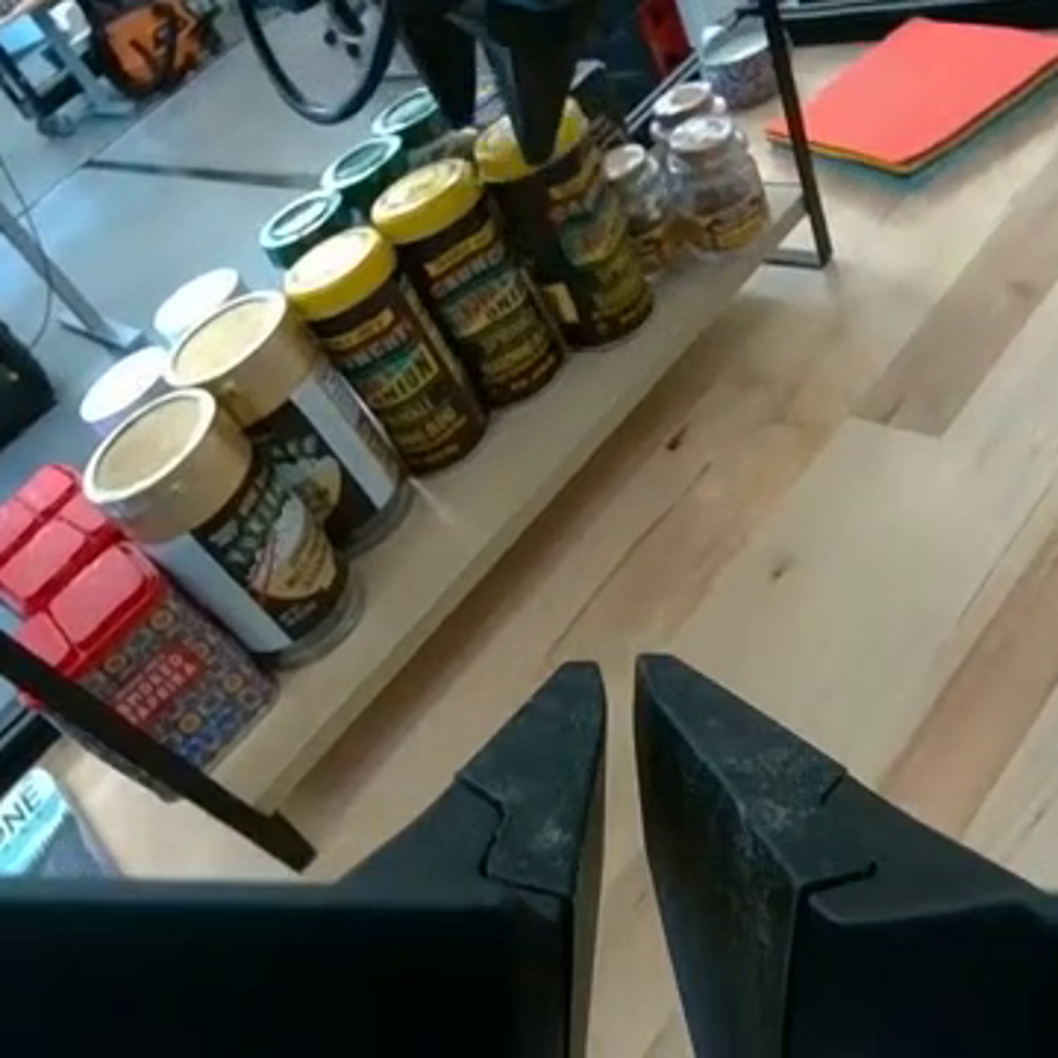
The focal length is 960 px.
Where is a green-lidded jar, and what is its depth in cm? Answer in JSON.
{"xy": [312, 218], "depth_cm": 44.4}
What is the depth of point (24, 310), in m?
3.439
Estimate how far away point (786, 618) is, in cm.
37.5
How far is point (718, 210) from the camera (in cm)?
45.5
